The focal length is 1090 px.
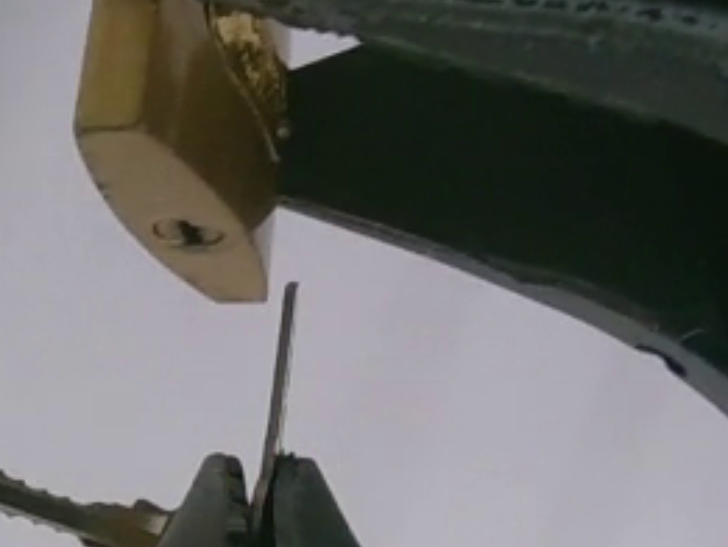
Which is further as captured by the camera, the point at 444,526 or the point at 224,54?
the point at 444,526

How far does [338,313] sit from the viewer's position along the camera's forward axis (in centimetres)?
73.9

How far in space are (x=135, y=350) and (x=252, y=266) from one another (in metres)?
0.565

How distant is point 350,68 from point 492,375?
59.0 cm

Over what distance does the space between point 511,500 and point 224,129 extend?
0.631 m

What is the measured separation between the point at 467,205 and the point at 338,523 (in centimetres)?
7.3

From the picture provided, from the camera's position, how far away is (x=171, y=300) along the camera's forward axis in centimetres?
72.0

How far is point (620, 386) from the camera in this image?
77.4 cm

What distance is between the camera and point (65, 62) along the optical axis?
0.738m

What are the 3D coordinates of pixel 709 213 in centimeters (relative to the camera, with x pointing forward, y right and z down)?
(16.9, 5.2, -0.9)

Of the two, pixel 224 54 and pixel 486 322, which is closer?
pixel 224 54

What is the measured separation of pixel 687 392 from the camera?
30.87 inches

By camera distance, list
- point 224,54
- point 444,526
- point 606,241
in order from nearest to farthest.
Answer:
point 224,54 → point 606,241 → point 444,526

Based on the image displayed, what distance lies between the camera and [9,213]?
0.706m

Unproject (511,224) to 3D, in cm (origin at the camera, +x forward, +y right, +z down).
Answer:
(17.0, 2.2, -0.7)

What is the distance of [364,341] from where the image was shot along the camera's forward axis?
73.9 centimetres

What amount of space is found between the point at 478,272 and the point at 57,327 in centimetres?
56.7

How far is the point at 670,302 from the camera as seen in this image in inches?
6.49

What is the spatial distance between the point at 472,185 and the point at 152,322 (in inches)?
22.27

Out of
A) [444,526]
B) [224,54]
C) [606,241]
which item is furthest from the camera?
[444,526]

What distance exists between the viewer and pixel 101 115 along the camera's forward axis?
122 millimetres

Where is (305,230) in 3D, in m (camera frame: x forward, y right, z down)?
(0.745, -0.041, -0.029)

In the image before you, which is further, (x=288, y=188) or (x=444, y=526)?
(x=444, y=526)
